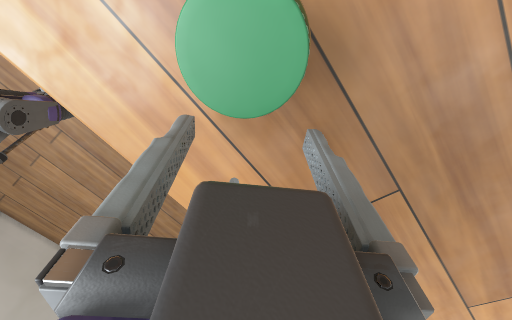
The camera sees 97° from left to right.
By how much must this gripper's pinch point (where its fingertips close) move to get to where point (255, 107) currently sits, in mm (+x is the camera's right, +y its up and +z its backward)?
(4, 3, 65)

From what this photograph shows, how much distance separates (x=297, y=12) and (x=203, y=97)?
0.164 feet

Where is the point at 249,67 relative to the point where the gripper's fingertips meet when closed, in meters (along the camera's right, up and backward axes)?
(0.001, 0.018, 0.074)

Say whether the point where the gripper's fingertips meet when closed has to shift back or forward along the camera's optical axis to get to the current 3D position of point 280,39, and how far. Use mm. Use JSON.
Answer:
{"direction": "back", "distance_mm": 80}

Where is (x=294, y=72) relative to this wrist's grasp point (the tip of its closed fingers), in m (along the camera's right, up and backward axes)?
(0.020, 0.016, 0.074)

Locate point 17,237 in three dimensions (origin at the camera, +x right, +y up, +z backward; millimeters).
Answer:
(-1529, -497, -1458)

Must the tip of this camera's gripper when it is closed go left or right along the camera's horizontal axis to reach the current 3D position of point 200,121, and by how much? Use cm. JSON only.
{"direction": "left", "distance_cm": 4.4}

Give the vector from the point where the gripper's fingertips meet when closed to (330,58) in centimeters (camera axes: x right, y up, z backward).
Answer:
(5.7, 5.2, 0.5)

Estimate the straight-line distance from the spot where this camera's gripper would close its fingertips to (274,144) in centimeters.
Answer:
4.0

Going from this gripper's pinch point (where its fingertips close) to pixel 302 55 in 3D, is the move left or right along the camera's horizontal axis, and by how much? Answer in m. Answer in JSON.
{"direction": "right", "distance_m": 0.022}

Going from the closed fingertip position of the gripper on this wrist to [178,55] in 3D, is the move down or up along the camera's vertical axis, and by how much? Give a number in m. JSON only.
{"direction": "up", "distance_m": 0.022}

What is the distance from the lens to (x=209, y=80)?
0.097 metres

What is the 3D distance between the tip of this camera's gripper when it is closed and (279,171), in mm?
64

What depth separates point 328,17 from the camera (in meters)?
0.150

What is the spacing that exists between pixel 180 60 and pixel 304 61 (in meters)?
0.051

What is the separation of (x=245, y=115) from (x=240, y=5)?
42mm

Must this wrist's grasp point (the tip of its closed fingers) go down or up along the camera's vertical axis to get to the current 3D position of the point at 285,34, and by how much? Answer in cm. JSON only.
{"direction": "up", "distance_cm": 2.8}

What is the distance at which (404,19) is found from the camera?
5.81 inches

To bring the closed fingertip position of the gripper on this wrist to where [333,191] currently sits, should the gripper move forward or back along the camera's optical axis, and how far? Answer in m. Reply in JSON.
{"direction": "back", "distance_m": 0.057}

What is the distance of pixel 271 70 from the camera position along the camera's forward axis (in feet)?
0.307
